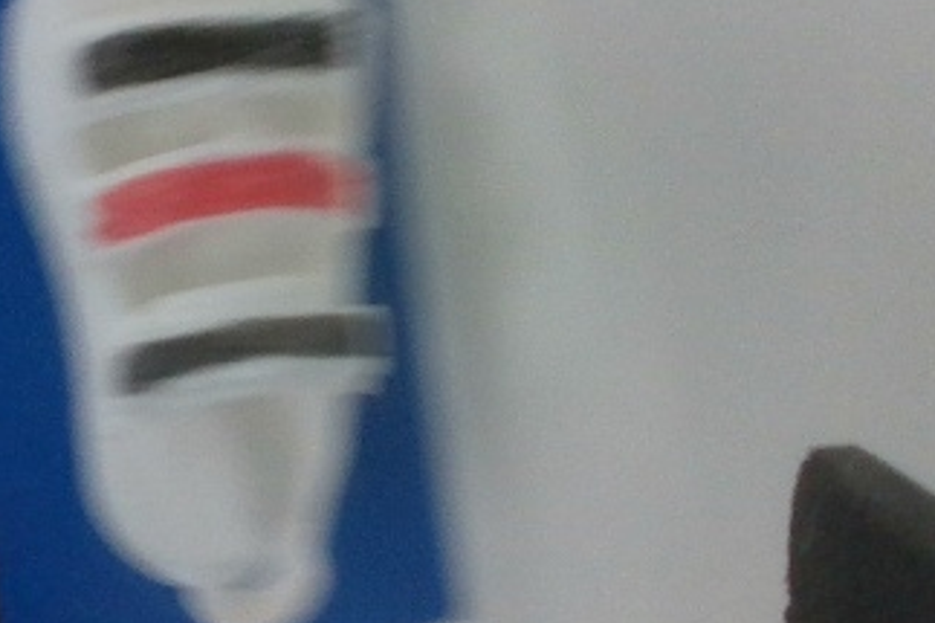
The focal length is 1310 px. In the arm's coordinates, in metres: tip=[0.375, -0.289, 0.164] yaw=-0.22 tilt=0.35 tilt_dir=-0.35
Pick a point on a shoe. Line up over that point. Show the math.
Shoe: at (206, 207)
Where the gripper would land: (184, 223)
Gap right in the picture ≈ 0.004 m
Gap up in the picture ≈ 0.002 m
Picture right, in the arm's axes = (cos(yaw), sin(yaw)) = (cos(-0.22), sin(-0.22)) = (0.976, -0.218)
Picture up, in the arm's axes = (-sin(yaw), cos(yaw)) = (0.218, 0.976)
Move = gap right × picture right + gap up × picture up = 0.004 × (0.976, -0.218) + 0.002 × (0.218, 0.976) = (0.004, 0.001) m
Target = tip + move = (0.375, -0.289) + (0.004, 0.001) = (0.379, -0.288) m
Length of the move = √(0.004² + 0.001²) = 0.004 m
Lined up before the move (within 0.02 m)? 0.004 < 0.02, so yes
